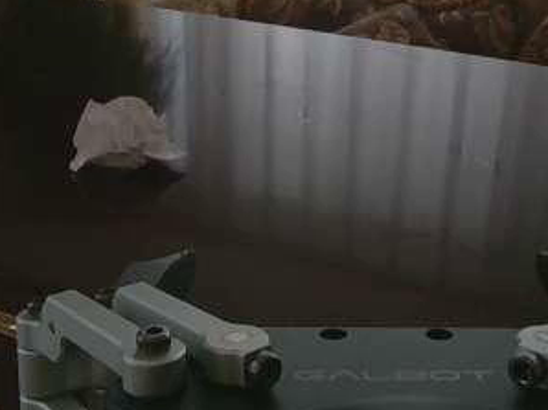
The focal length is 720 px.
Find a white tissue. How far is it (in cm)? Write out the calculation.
Position in the image: (118, 133)
Endpoints: (73, 134), (165, 133)
Size in pixels = √((165 − 73)² + (134 − 133)²) = 92 px
Real size ≈ 5.1 cm
Distance = focal length × real size ÷ size in pixels = 720 × 5.1 ÷ 92 = 39.9 cm
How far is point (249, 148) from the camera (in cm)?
43.8
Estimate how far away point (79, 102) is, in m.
0.508
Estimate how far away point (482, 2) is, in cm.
167.3
